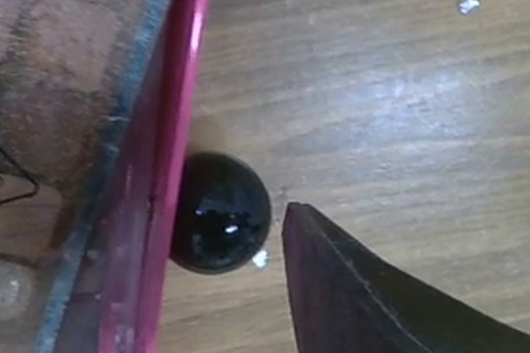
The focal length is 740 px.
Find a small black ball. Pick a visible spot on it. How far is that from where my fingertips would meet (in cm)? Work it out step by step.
Where the fingertips would meet: pixel (135, 221), depth: about 14.9 cm
Small black ball: pixel (223, 218), depth: about 17.5 cm
Forward = object depth - fingertip depth = 17.5 - 14.9 = 2.6 cm
Right of the fingertips: about 2.0 cm
Down from the fingertips: about 0.2 cm
Distance = sqrt(forward^2 + right^2 + down^2) = sqrt(2.6^2 + 2.0^2 + 0.2^2) = 3.3 cm
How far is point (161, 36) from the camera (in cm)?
16.5
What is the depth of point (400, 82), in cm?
20.3
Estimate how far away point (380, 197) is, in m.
0.213
